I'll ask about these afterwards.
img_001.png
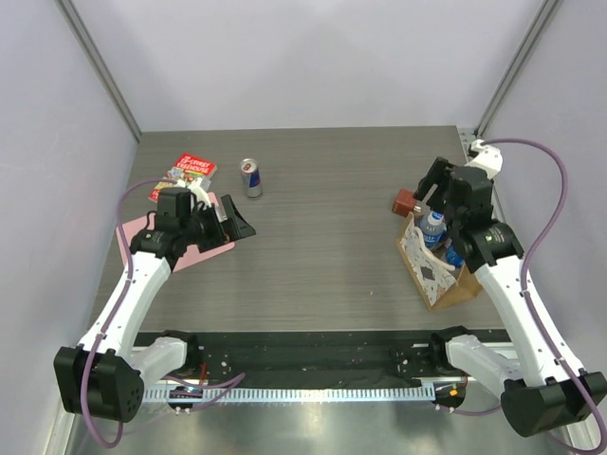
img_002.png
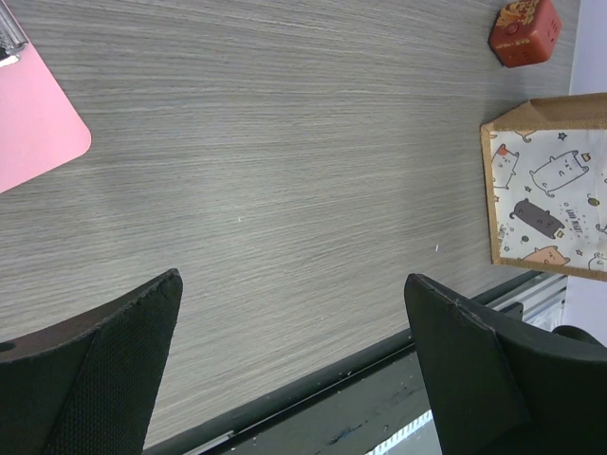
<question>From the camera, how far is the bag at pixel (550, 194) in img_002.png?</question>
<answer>~46.7 centimetres</answer>
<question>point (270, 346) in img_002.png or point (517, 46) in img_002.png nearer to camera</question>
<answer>point (270, 346) in img_002.png</answer>
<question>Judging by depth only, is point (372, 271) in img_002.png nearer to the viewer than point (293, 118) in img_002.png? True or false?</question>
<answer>false</answer>
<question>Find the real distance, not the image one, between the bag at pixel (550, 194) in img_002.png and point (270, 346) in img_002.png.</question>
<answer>~39.4 centimetres</answer>
